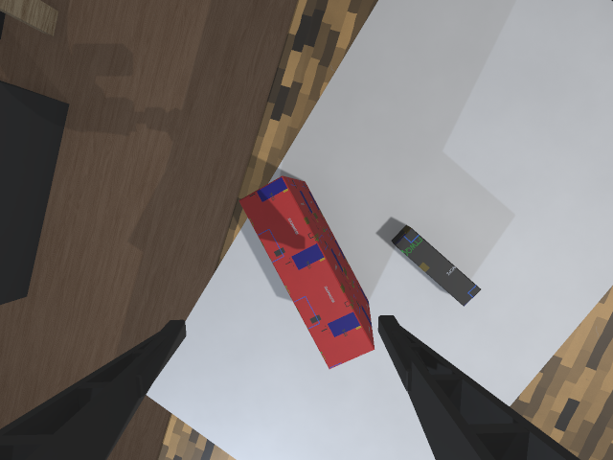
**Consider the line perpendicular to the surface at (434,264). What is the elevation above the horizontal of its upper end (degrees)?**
90

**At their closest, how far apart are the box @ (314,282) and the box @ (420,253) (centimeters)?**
4.7

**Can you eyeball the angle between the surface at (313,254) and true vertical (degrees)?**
90

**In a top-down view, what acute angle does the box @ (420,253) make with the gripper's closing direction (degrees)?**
42

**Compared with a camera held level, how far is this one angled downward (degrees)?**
80

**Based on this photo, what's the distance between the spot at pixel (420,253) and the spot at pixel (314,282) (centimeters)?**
11.4

